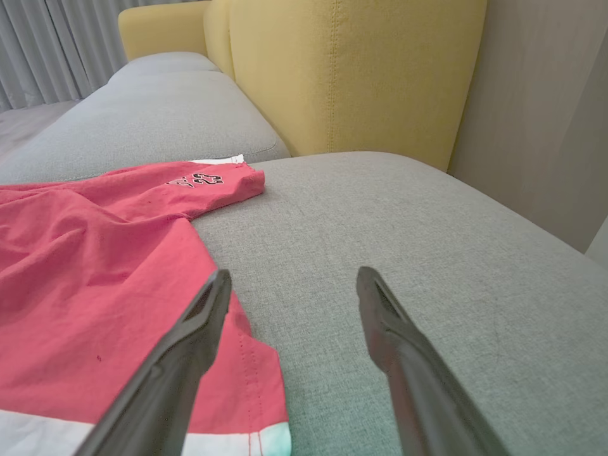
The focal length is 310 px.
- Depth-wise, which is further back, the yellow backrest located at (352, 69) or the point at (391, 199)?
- The yellow backrest located at (352, 69)
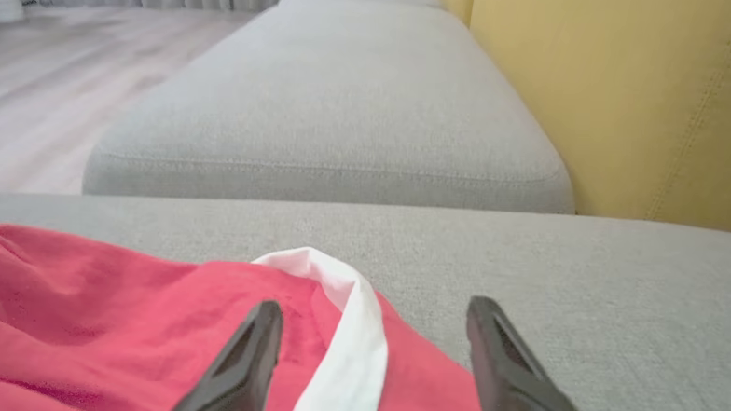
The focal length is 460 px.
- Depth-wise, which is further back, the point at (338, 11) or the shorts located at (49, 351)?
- The point at (338, 11)
